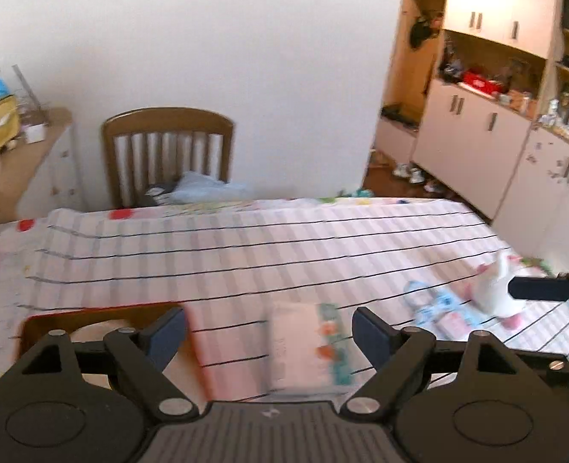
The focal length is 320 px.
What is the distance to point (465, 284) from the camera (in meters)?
0.48

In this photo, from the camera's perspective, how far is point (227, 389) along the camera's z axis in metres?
0.29

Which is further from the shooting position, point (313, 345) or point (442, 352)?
point (313, 345)

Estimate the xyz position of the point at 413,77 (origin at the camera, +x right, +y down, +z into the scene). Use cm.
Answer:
(127.4, -149.8, 267.9)

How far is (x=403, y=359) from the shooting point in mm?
81

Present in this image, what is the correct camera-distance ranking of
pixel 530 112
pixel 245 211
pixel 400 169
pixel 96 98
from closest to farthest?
pixel 245 211
pixel 96 98
pixel 530 112
pixel 400 169

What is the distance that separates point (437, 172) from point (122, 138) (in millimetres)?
2347

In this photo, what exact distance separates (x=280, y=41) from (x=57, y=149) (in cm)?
82.8

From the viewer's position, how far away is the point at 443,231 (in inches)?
23.82

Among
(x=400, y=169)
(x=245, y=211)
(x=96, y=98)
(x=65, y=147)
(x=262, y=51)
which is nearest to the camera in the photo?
(x=245, y=211)

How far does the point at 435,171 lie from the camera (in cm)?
245.0

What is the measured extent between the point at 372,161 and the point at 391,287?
2595mm

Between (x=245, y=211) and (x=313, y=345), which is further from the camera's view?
(x=245, y=211)

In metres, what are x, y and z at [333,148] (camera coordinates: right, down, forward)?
(0.216, -0.365, 1.372)

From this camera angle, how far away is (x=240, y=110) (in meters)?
1.11

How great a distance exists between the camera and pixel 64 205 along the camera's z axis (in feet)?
2.56

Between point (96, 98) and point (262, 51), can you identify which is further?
point (262, 51)

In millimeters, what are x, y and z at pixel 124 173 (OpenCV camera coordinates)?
(-576, -212, 1041)

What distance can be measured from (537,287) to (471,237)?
484 mm

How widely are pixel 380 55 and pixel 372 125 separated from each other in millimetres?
331

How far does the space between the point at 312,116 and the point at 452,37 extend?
190.9 cm

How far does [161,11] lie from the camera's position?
0.80m

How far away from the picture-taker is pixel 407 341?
93mm
